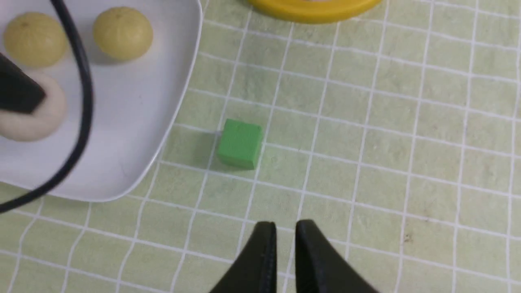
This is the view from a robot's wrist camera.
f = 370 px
The green cube measures 3.9 centimetres across.
The green tablecloth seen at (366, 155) has a depth from the camera of 36.2 centimetres.
